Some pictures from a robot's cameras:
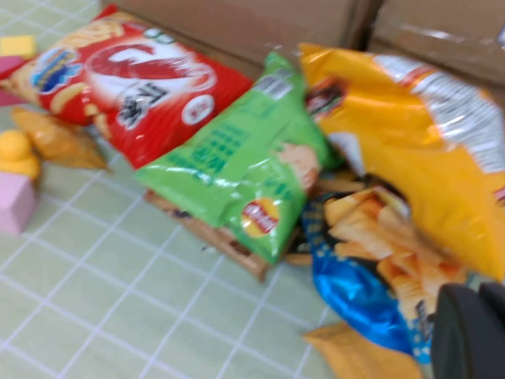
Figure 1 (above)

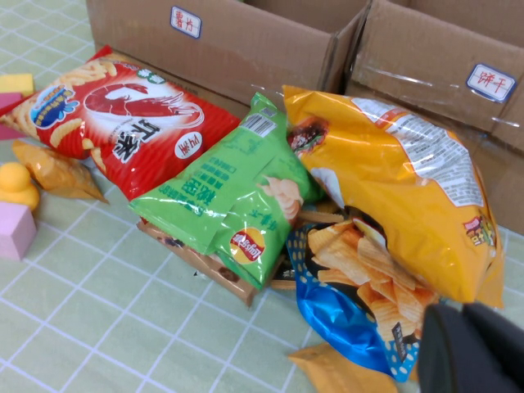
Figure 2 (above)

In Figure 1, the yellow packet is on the left.
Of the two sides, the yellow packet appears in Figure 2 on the right.
